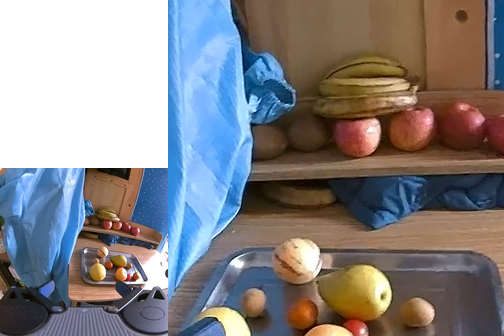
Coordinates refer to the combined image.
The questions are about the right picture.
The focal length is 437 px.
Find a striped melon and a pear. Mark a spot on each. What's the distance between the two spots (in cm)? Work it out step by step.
Striped melon: pixel (297, 260), depth ≈ 42.4 cm
Pear: pixel (357, 292), depth ≈ 37.1 cm
Offset across the image ≈ 6.4 cm
Depth offset = 42.4 - 37.1 = 5.3 cm
Total distance = √(offset across the image² + depth offset²) = √(6.4² + 5.3²) = 8.3 cm
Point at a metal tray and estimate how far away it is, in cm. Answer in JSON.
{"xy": [466, 282], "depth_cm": 43.8}
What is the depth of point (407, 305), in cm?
38.7
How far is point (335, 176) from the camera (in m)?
0.553
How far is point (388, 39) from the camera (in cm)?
57.1
